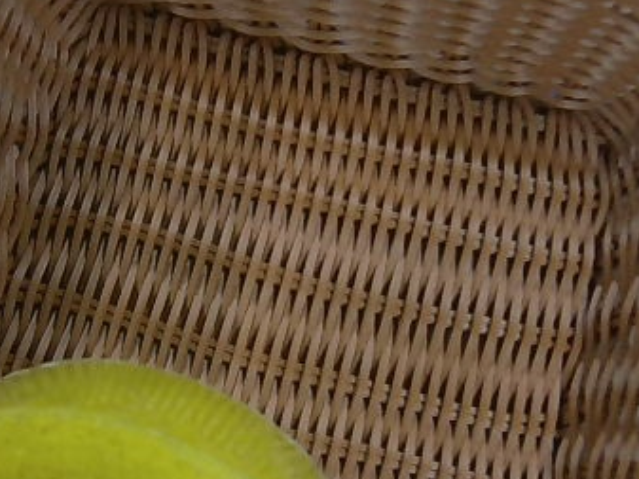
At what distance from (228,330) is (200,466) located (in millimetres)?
140

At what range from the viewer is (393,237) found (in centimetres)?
27.7

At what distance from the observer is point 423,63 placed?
27.3 cm

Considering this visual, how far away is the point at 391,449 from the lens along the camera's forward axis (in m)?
0.27

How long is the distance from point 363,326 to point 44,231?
0.10m

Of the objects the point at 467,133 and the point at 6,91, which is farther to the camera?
the point at 467,133

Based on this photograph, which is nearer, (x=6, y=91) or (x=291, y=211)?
(x=6, y=91)

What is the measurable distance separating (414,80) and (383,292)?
68mm

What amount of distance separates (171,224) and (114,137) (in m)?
0.03

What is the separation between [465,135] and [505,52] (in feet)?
0.09

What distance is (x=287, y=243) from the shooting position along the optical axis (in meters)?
0.27

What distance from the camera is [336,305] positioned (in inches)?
10.66

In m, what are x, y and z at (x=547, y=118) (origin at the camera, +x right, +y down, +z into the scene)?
(0.071, -0.038, 0.280)

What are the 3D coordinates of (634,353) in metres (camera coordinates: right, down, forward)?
(0.089, 0.032, 0.255)

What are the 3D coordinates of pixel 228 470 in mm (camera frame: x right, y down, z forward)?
(-13, 33, 127)

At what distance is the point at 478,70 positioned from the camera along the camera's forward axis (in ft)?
0.89

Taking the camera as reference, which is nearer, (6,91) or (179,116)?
(6,91)

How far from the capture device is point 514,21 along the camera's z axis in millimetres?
254

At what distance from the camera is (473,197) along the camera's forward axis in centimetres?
27.4

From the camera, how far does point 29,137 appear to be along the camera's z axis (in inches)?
10.20

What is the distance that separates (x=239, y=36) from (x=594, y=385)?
151mm
